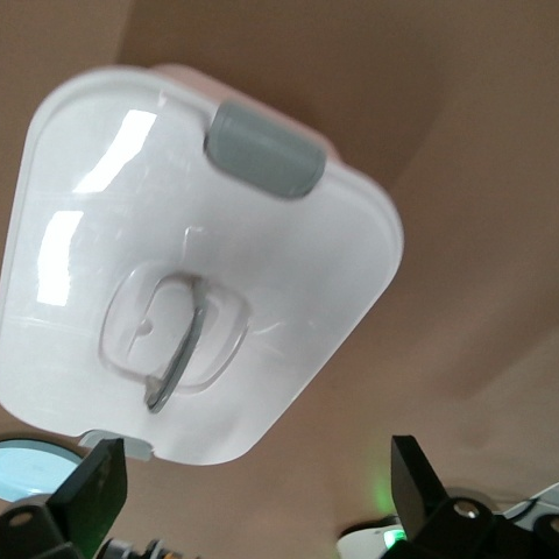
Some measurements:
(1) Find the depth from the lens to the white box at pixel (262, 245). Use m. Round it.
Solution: 0.28
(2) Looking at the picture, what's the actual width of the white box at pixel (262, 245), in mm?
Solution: 236
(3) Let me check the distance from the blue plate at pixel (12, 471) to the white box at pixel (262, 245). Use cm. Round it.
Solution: 68
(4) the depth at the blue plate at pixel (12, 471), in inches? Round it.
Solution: 28
